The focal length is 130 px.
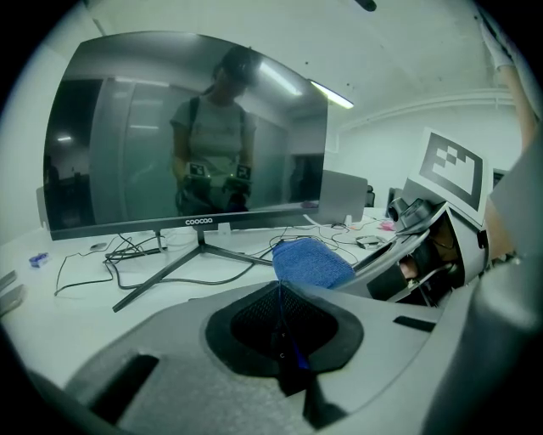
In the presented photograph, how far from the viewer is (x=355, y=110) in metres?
2.46

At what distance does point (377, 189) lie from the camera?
2.48 meters

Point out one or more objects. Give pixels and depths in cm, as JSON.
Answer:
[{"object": "curved monitor", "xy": [187, 137], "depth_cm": 15.4}]

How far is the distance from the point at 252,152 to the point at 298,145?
0.12 metres

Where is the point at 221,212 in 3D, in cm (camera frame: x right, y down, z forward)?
(-9.5, -0.7, 21.7)

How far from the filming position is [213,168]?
191 mm

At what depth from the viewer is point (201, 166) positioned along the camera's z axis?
0.18 metres

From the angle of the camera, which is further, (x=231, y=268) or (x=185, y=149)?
(x=231, y=268)

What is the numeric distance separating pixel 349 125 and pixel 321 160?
3.84 meters

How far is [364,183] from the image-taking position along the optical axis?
58.0 cm

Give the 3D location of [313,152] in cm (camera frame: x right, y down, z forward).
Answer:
(9.8, -16.7, 30.5)

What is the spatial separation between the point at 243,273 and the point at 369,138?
3838 mm

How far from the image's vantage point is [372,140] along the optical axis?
2404mm

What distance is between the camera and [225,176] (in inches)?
8.10

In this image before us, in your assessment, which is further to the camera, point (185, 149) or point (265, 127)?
point (265, 127)

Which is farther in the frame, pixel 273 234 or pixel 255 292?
pixel 273 234

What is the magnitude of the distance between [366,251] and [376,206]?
3078 mm

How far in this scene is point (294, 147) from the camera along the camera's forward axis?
0.887 feet
